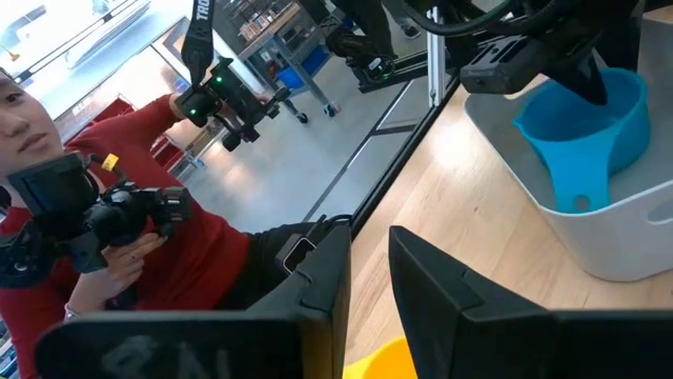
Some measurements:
<question>Does the blue cup lie on the left-hand or right-hand side of the gripper?</question>
<answer>My answer: right.</answer>
<question>My hand camera: how far up or down to the blue cup from my aim in m?</question>
<answer>Offset is 0.007 m up.</answer>
<question>How far does the TCP still need to travel forward to reach the level of the blue cup in m?</question>
<answer>About 0.141 m along the axis.</answer>
